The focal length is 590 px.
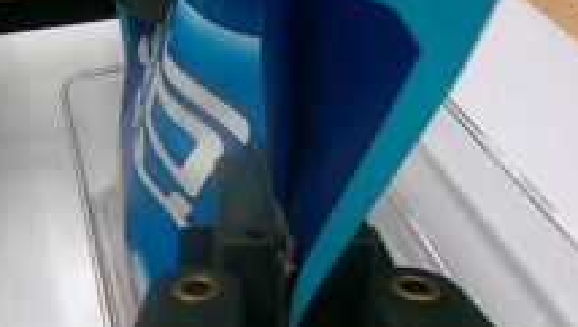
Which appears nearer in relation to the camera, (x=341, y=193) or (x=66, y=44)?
(x=341, y=193)

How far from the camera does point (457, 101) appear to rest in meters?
0.384

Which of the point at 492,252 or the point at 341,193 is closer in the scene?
the point at 341,193

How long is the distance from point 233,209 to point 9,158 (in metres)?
0.290

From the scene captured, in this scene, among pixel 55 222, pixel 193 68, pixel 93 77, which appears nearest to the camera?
pixel 193 68

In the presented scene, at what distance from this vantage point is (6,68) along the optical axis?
39.1cm

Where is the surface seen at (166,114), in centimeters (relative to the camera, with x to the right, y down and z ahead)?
(-2.8, -1.1, 12.9)

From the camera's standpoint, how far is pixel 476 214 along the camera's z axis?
315mm

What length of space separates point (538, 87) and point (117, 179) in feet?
0.887

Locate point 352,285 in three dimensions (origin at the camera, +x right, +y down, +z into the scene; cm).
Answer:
(0.9, 1.7, 8.4)

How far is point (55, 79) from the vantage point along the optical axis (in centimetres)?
38.3

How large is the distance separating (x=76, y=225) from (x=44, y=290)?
1.59 inches

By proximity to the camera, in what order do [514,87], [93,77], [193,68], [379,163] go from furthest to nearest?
[514,87], [93,77], [193,68], [379,163]

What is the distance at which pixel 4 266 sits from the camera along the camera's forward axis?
10.76 inches

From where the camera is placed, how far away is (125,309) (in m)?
0.260

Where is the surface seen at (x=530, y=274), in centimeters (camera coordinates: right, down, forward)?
(11.1, 5.2, 29.0)

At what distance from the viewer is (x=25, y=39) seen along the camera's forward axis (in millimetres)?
417

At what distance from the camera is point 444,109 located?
377 mm

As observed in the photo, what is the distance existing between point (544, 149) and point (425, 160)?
2.72 inches

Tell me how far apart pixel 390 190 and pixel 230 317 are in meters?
0.267

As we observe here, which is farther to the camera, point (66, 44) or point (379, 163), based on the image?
point (66, 44)

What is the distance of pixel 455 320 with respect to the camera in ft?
0.226

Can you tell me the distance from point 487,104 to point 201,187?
30.0cm
